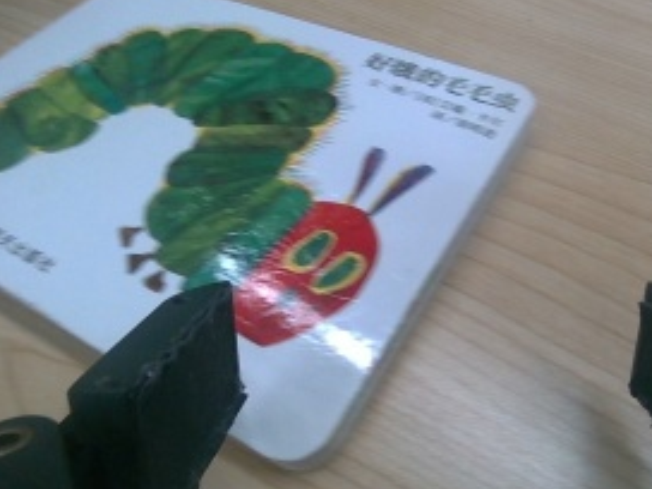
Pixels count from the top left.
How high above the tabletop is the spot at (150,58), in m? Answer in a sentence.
Its height is 0.015 metres.

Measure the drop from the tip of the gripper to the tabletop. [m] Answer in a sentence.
I'd estimate 0.016 metres.

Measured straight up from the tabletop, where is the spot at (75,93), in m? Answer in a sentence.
Its height is 0.016 metres.

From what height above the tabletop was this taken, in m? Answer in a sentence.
It's 0.114 metres up.

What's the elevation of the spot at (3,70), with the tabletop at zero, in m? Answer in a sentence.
It's 0.016 metres up.

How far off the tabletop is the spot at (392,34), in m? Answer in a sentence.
It's 0.000 metres up.

